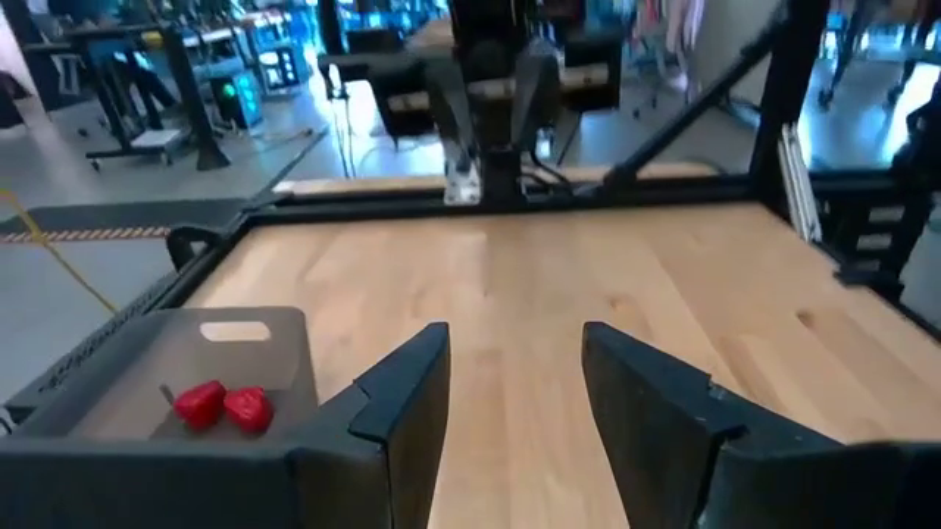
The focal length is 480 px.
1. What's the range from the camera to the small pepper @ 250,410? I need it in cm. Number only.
35.1
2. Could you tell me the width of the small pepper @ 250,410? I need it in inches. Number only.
1.3
